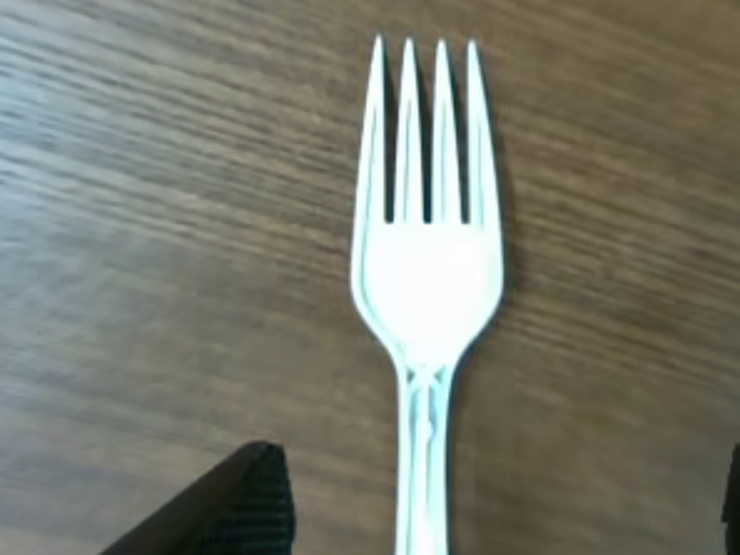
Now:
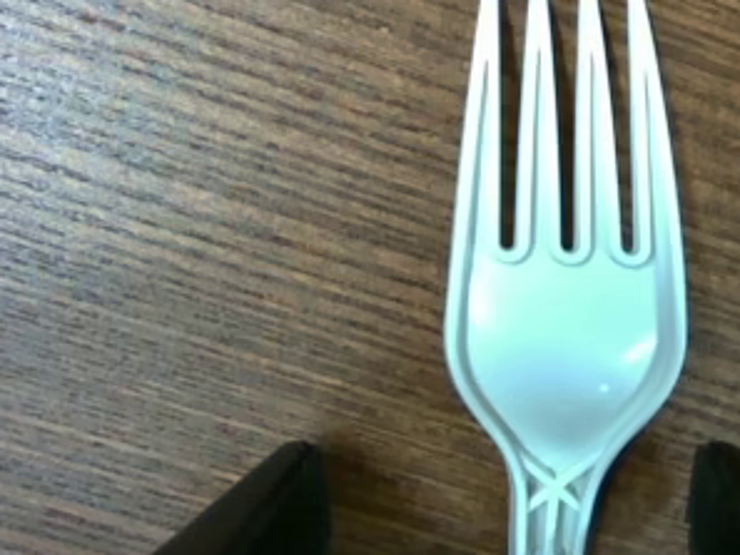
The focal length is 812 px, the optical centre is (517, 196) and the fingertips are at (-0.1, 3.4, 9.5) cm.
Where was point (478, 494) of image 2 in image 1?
[378, 387]
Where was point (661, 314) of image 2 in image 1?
[492, 266]
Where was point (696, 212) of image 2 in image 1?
[517, 201]
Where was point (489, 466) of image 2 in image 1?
[384, 367]
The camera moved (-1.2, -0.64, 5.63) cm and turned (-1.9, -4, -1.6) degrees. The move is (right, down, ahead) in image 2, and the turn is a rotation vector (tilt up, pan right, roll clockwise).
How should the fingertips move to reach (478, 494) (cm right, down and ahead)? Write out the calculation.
In image 1: (378, 387)
Lens distortion: small
Without the rotation = (378, 387) rotated by (1.9, 4, 1.6) degrees = (432, 354)
Parallax in y = 354 − 494 = -140 px
Pixels from centre = 354 − 196 = 158 px
Depth = (focal length × move down − pixels from centre × move ahead) / parallax = (812 × (-0.64) − 158 × 5.63) / (-140) = (-519.68 − 889.54) / (-140) = -1409.22 / (-140) = 10.1 cm
Right of the camera = (x − centre x) × depth / focal length = (478 − 517) × 10.1 / 812 = -0.5 cm
Down from the camera = (y − centre y) × depth / focal length = (494 − 196) × 10.1 / 812 = 3.7 cm
Offset = (right, down, depth) − fingertips = (-0.5, 3.7, 10.1) − (-0.1, 3.4, 9.5) = (-0.4, 0.3, 0.6) cm
Between the fingers? yes
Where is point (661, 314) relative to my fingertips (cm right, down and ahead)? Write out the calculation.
In image 1: (492, 266)
Lens distortion: small
Without the rotation = (492, 266) rotated by (1.9, 4, 1.6) degrees = (547, 239)
Parallax in x = 547 − 661 = -114 px
Pixels from centre = 547 − 517 = 30 px
Depth = (focal length × move right − pixels from centre × move ahead) / parallax = (812 × (-1.2) − 30 × 5.63) / (-114) = (-974.4 − 168.9) / (-114) = -1143.3 / (-114) = 10.0 cm
Right of the camera = (x − centre x) × depth / focal length = (661 − 517) × 10.0 / 812 = 1.8 cm
Down from the camera = (y − centre y) × depth / focal length = (314 − 196) × 10.0 / 812 = 1.5 cm
Offset = (right, down, depth) − fingertips = (1.8, 1.5, 10.0) − (-0.1, 3.4, 9.5) = (1.9, -1.9, 0.5) cm
Between the fingers? maybe
